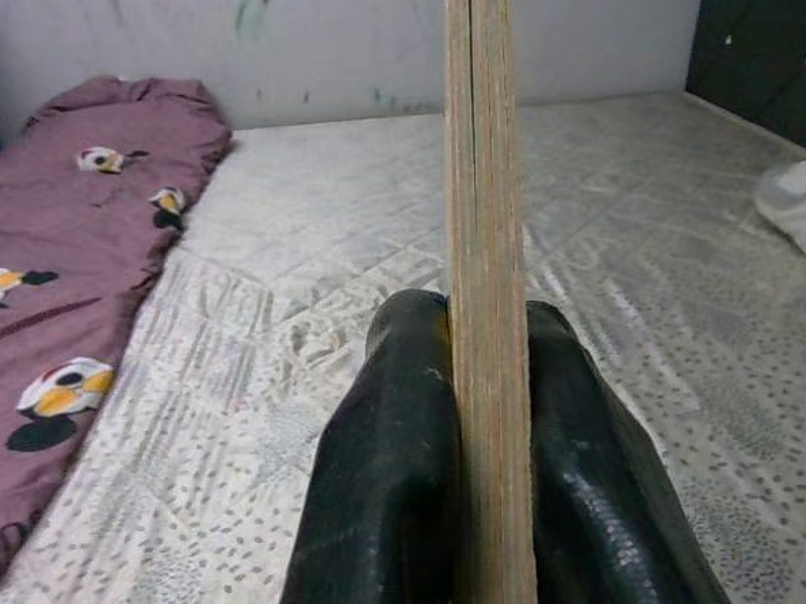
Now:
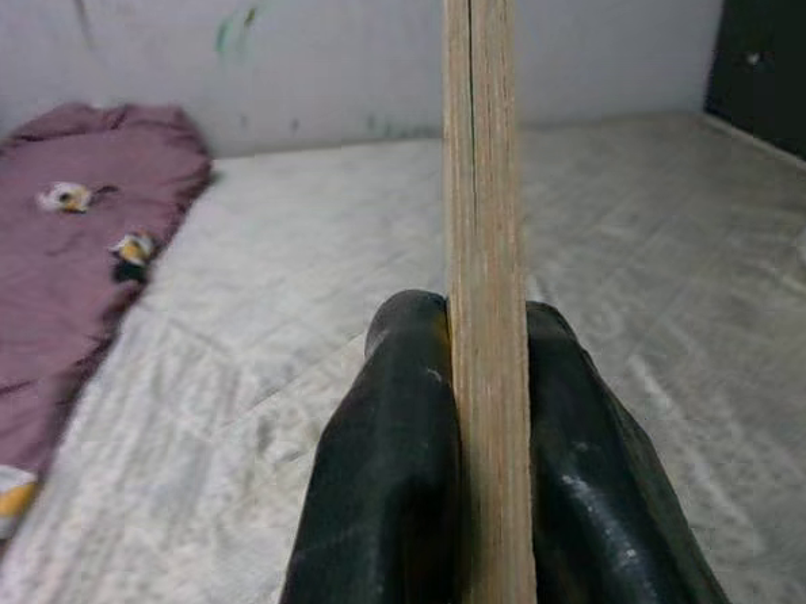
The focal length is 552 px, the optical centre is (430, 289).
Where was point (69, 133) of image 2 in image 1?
[100, 104]
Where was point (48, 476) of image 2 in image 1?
[120, 368]
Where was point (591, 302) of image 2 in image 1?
[573, 242]
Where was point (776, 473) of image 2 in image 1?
[716, 359]
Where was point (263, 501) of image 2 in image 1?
[301, 383]
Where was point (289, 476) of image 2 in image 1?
[321, 365]
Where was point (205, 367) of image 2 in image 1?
[242, 292]
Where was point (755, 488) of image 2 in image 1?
[698, 368]
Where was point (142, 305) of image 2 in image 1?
[182, 247]
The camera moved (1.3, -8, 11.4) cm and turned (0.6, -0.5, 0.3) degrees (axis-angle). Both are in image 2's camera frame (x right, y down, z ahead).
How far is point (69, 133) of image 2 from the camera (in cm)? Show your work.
In image 1: (100, 104)
Lens distortion: small
With the camera's turn undone = (100, 104) rotated by (-0.6, 0.5, -0.3) degrees = (107, 113)
Shift in x = 107 − 69 = 38 px
Pixels from centre = 107 − 430 = -323 px
Depth = (focal length × move right − pixels from centre × move ahead) / shift = (552 × 1.3 − (-323) × 11.4) / 38 = (717.6 − (-3682.2)) / 38 = 4399.8 / 38 = 115.8 cm
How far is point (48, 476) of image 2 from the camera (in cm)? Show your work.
In image 1: (120, 368)
Lens distortion: small
With the camera's turn undone = (120, 368) rotated by (-0.6, 0.5, -0.3) degrees = (126, 375)
Shift in y = 375 − 476 = -101 px
Pixels from centre = 375 − 289 = 86 px
Depth = (focal length × move down − pixels from centre × move ahead) / shift = (552 × (-8) − 86 × 11.4) / (-101) = (-4416 − 980.4) / (-101) = -5396.4 / (-101) = 53.4 cm
